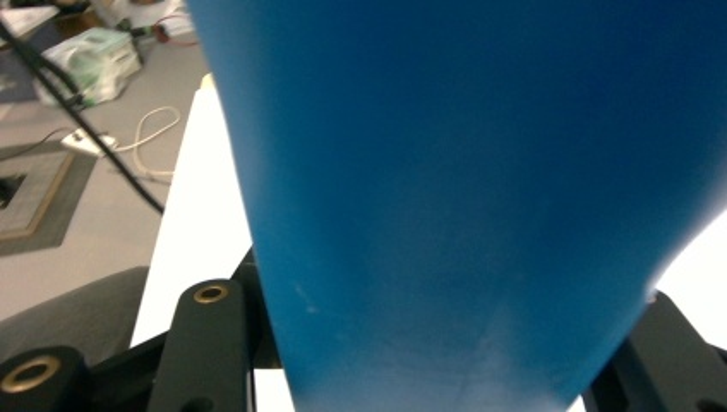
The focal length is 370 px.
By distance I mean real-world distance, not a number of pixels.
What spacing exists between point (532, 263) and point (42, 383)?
0.076 m

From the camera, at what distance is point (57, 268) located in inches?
44.00

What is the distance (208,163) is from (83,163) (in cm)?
141.7

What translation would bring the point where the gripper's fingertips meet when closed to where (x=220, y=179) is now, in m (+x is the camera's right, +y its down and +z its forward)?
(-0.148, -0.032, 0.250)

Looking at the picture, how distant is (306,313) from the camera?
64 mm

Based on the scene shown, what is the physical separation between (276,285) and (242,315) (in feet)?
0.044

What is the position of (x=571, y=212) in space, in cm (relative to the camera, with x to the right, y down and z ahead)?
(2.5, 0.1, 4.5)

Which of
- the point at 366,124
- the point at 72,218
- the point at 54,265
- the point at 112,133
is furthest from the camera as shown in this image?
the point at 112,133

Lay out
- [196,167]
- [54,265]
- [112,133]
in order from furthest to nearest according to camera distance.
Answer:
[112,133], [54,265], [196,167]

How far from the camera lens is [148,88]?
70.97 inches

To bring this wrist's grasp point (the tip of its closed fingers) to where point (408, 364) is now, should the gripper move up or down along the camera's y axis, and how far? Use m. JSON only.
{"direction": "down", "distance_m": 0.022}

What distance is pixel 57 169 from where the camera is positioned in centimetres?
139.4

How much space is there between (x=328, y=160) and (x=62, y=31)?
245.2cm

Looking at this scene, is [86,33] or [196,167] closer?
[196,167]

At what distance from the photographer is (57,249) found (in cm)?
116.2

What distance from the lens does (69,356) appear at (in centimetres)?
6.4

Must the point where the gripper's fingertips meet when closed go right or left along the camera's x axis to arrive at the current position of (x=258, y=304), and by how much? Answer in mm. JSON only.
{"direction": "left", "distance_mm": 32}

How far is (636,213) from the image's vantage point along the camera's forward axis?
4.5 cm

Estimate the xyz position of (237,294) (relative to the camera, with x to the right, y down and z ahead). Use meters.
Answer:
(-0.026, 0.018, 0.077)

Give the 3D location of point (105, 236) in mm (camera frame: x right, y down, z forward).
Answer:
(-830, 99, 1192)

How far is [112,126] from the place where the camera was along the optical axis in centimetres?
160.2

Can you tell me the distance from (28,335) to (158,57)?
82.45 inches

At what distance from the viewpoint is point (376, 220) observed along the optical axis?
0.048 meters

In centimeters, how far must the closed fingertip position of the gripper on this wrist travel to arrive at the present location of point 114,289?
37.7

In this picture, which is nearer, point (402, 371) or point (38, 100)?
point (402, 371)

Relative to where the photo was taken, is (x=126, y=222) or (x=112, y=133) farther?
(x=112, y=133)

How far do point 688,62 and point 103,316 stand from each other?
432 mm
